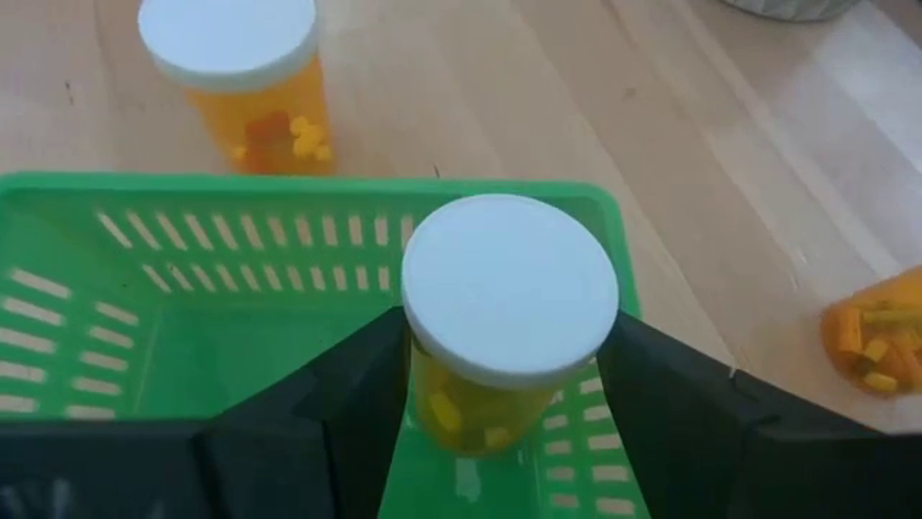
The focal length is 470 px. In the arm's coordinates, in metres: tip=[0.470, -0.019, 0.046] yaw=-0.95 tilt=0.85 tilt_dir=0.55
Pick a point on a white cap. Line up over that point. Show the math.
White cap: at (507, 289)
Spot straight below the gripper: (503, 338)
Error right in the picture ~ -0.003 m
Error up in the picture ~ 0.001 m
Picture right, in the arm's axes = (cos(yaw), sin(yaw)) = (cos(-0.95), sin(-0.95)) = (0.582, -0.813)
Picture up, in the arm's axes = (-sin(yaw), cos(yaw)) = (0.813, 0.582)
Move = error right * picture right + error up * picture up = -0.003 * (0.582, -0.813) + 0.001 * (0.813, 0.582) = (-0.001, 0.003) m
New position = tip + move = (0.470, -0.019) + (-0.001, 0.003) = (0.469, -0.016) m
Distance to move = sqrt((-0.001)**2 + 0.003**2) = 0.003 m
Lined up before moving (within 0.02 m)? 0.003 < 0.02, so yes
